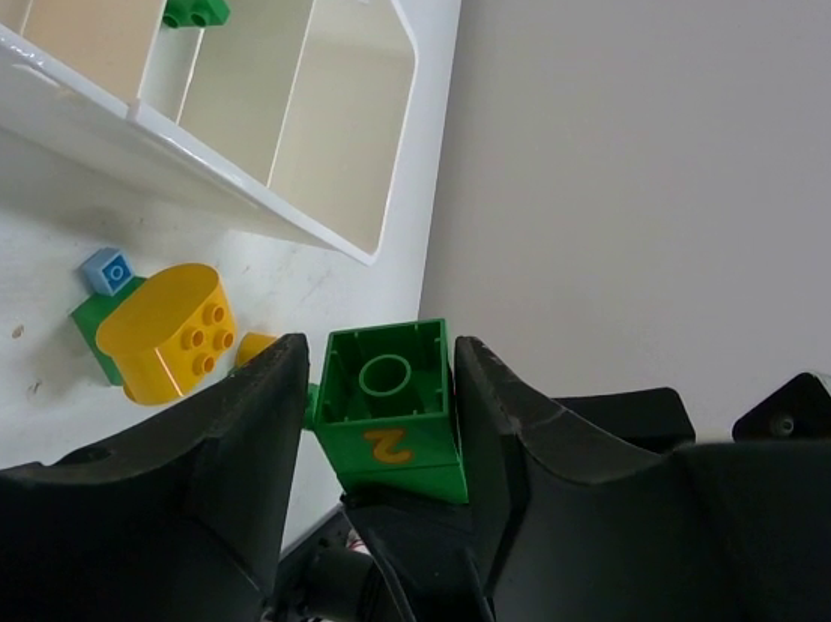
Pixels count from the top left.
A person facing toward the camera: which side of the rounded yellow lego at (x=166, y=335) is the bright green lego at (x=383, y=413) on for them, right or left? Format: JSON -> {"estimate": "left"}
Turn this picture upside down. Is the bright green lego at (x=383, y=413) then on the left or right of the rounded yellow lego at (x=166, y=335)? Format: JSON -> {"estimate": "left"}
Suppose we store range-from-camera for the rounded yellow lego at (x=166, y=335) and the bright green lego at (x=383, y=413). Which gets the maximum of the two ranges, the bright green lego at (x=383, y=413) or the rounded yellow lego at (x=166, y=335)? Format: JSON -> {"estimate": "the rounded yellow lego"}
